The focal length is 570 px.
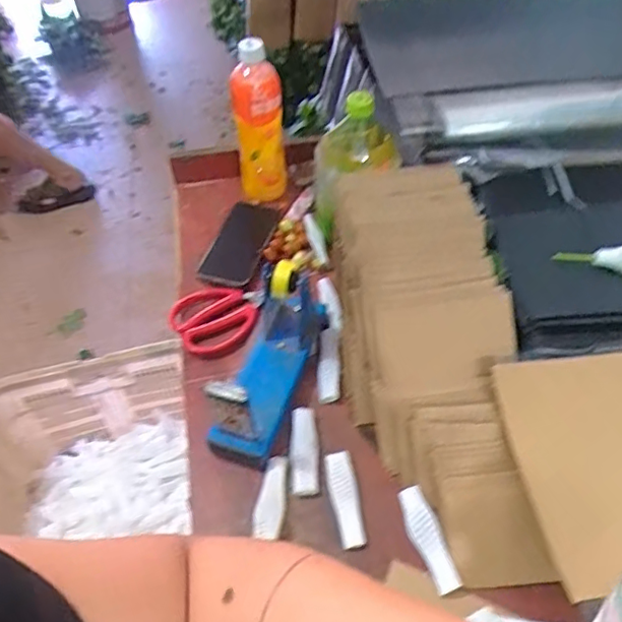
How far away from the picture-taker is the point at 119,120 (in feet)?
7.519

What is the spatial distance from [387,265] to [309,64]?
6.164 ft

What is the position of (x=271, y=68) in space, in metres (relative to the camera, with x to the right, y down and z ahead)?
(-0.050, -0.309, 0.724)

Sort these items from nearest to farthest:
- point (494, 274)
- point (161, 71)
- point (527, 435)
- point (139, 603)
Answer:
1. point (139, 603)
2. point (527, 435)
3. point (494, 274)
4. point (161, 71)

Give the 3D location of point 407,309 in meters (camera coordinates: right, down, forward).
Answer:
(0.099, -0.002, 0.584)

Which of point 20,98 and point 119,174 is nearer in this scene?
point 119,174

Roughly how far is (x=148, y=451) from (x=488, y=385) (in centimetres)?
98.7

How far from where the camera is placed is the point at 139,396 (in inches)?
52.31

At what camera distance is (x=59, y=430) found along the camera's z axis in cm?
131.1

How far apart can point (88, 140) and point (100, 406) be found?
4.194 ft

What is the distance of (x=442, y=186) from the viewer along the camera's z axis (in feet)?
2.040

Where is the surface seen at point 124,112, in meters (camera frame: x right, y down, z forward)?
(-0.776, -0.826, 2.366)

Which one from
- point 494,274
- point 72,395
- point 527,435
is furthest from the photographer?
point 72,395

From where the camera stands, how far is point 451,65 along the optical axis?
773 mm

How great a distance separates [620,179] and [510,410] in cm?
32.5

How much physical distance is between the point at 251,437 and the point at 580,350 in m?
0.340

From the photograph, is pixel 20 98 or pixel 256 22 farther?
pixel 20 98

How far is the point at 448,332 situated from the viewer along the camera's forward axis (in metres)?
0.581

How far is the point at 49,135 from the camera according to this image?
2.138 meters

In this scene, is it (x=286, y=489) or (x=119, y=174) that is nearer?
(x=286, y=489)

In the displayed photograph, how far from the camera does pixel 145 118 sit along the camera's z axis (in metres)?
2.276

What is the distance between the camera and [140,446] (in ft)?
4.444

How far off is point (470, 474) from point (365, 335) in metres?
0.174
